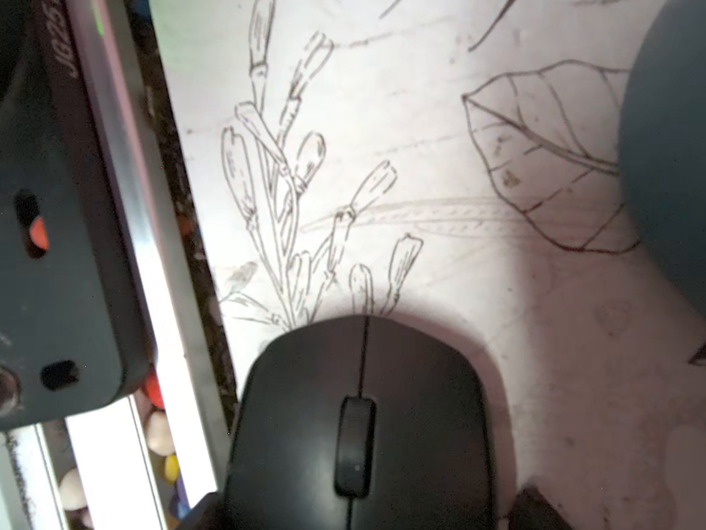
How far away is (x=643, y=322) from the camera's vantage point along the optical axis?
9.0 centimetres

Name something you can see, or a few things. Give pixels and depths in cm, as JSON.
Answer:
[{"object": "black mouse", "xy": [360, 419], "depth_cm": 8.1}, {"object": "rail", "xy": [135, 243], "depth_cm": 10.7}]

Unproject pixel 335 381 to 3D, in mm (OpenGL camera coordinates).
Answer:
(-4, -23, -85)

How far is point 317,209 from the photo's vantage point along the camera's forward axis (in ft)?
0.334

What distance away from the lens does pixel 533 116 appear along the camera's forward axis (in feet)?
0.307

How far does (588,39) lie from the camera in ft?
0.300

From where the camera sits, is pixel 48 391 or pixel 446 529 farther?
pixel 48 391

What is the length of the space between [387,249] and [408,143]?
0.079 ft

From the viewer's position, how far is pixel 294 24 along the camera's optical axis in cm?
10.2

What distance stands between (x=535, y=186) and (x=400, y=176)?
0.032m

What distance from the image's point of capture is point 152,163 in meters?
0.109

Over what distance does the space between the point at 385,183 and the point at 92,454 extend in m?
0.104

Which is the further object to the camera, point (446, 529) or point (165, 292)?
point (165, 292)

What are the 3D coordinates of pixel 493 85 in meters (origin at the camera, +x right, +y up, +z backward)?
(0.033, 0.039, -0.095)

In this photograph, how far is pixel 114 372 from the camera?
9.8cm

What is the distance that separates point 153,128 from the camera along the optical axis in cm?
11.0

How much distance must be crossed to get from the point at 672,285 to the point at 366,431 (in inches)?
2.93
